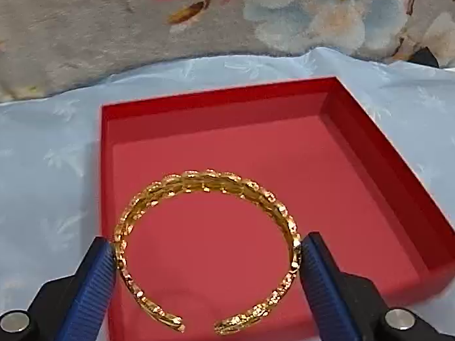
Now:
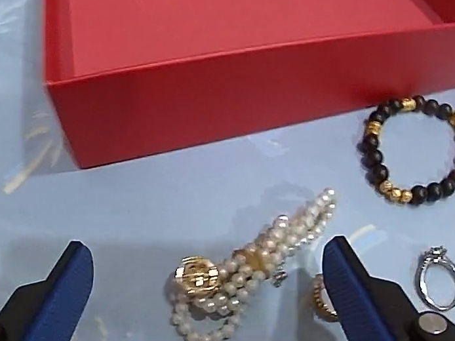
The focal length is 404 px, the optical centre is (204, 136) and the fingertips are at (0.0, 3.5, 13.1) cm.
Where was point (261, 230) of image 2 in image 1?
out of view
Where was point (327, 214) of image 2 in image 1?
out of view
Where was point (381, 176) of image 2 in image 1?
out of view
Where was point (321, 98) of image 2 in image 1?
[300, 328]
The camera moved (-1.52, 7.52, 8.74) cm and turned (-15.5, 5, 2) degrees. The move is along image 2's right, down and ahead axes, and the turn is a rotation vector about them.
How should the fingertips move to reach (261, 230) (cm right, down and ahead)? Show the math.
In image 1: out of view, so can't triangulate
Depth ≈ 14.1 cm
Right of the camera = (x - centre x) × depth / focal length = (261 - 204) × 14.1 / 404 = 2.0 cm
Down from the camera = (y - centre y) × depth / focal length = (230 - 136) × 14.1 / 404 = 3.3 cm
Offset = (right, down, depth) - fingertips = (2.0, 3.3, 14.1) - (0.0, 3.5, 13.1) = (2.0, -0.2, 1.0) cm
Is that point where the fingertips would close? maybe
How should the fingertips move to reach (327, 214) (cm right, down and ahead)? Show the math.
In image 1: out of view, so can't triangulate
Depth ≈ 13.7 cm
Right of the camera ≈ 4.4 cm
Down from the camera ≈ 2.8 cm
Offset = (right, down, depth) - fingertips = (4.4, 2.8, 13.7) - (0.0, 3.5, 13.1) = (4.4, -0.7, 0.6) cm
Is that point where the fingertips would close? maybe
